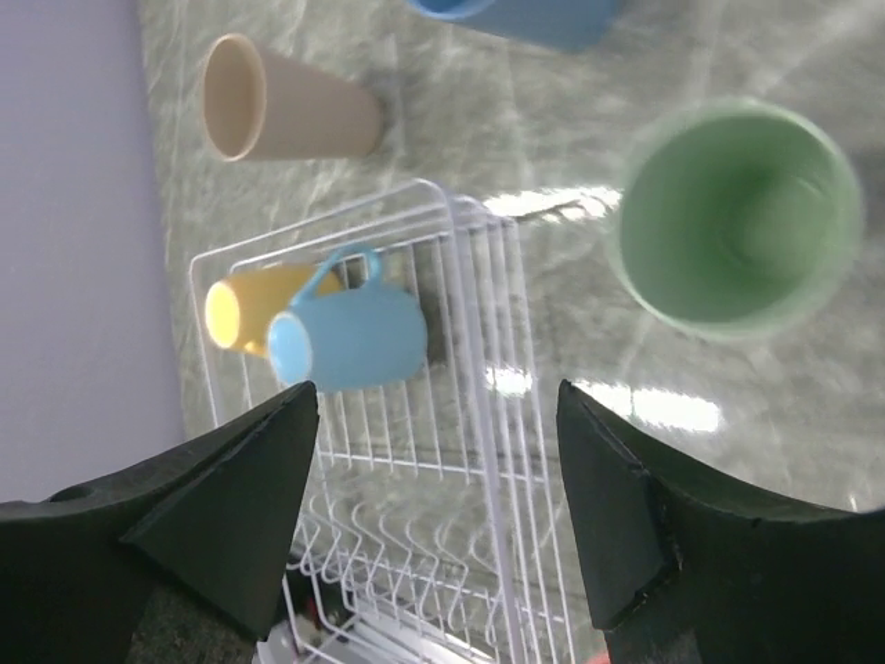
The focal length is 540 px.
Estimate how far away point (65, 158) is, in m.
0.684
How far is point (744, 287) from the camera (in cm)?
28.3
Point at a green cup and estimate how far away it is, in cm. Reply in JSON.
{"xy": [733, 222], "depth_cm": 31.2}
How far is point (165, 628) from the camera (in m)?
0.074
